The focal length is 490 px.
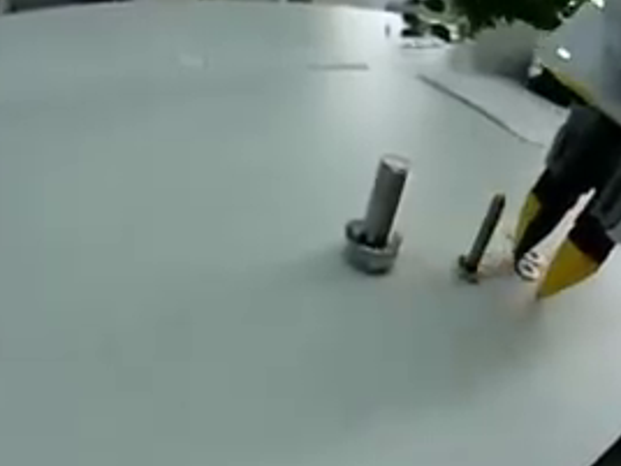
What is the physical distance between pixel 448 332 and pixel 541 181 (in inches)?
5.69

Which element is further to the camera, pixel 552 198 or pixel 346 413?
pixel 552 198

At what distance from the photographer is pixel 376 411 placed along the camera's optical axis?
21.6 centimetres

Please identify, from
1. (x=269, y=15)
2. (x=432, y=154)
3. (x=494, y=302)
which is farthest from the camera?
(x=269, y=15)

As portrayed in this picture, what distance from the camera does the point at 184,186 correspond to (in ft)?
1.126

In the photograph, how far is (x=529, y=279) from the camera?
33.7 cm

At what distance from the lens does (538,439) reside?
220 millimetres

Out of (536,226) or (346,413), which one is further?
(536,226)

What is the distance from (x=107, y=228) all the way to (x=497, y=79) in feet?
2.751

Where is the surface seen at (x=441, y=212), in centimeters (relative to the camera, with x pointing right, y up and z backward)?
(10.6, 1.8, -38.5)

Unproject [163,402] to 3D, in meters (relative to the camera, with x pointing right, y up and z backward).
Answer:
(-0.062, -0.073, -0.196)

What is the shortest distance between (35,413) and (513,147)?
57.5 centimetres

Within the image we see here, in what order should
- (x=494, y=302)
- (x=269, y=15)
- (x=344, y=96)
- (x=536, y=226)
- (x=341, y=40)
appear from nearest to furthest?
(x=494, y=302)
(x=536, y=226)
(x=344, y=96)
(x=341, y=40)
(x=269, y=15)

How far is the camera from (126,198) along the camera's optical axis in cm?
31.8

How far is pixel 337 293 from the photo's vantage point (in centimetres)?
27.9

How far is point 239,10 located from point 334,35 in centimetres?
24.7

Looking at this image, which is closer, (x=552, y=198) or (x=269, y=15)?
(x=552, y=198)

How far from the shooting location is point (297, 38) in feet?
2.685

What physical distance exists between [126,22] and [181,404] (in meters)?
0.811

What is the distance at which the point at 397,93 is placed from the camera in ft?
2.082

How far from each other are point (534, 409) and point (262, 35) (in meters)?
0.731

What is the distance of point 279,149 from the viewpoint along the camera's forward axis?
419 millimetres

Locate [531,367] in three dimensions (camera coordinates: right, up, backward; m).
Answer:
(0.135, -0.072, -0.262)
